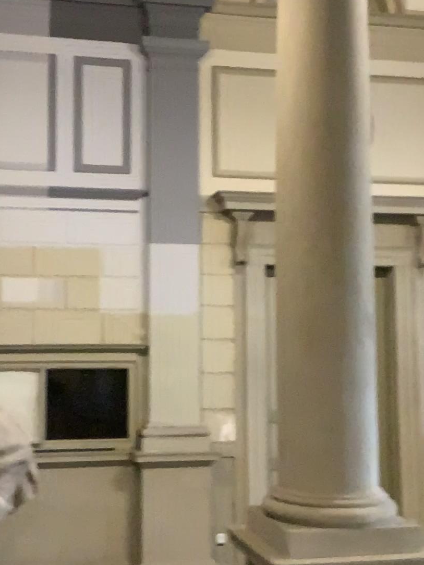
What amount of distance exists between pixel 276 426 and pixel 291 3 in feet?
7.59

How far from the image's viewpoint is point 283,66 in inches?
181

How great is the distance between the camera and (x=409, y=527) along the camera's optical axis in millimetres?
4282

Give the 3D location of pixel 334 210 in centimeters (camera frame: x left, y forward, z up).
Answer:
(-65, 445, 38)

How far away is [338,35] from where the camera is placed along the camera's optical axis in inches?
180

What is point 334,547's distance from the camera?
4152 millimetres

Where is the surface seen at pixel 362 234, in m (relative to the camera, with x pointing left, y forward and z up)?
(-0.80, 4.51, 0.26)

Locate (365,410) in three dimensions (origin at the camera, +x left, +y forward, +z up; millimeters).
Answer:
(-807, 4434, -671)

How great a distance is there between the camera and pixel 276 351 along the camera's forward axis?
4.49 m

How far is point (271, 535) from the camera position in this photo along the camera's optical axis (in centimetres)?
421

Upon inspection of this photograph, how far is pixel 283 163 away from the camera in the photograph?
14.9 ft

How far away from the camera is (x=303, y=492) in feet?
14.4

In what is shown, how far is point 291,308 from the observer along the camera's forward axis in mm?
4471
